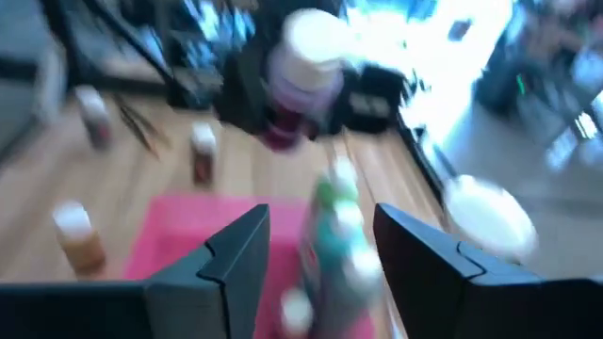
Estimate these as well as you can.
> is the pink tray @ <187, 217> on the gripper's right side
no
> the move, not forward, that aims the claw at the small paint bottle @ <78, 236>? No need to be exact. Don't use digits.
left by twenty-three centimetres; down by twelve centimetres
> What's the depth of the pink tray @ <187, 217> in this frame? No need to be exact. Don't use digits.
forty-one centimetres
